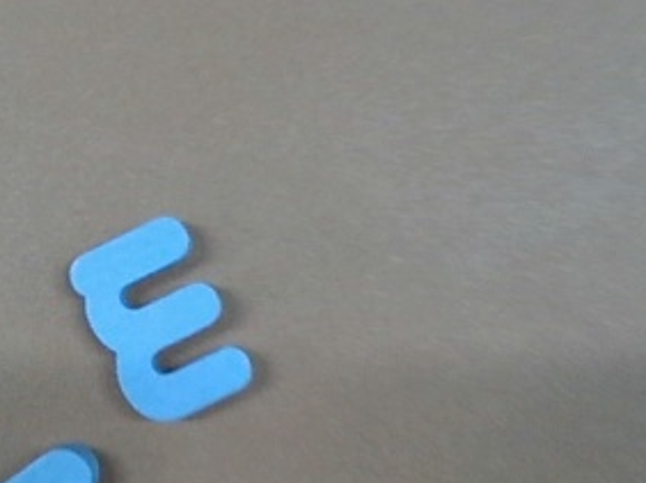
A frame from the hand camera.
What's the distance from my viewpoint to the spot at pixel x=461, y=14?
18.6 cm
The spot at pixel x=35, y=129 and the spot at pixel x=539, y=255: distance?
10.6 cm
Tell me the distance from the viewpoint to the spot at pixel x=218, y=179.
18.0 cm
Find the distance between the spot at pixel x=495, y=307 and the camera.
18.2 cm
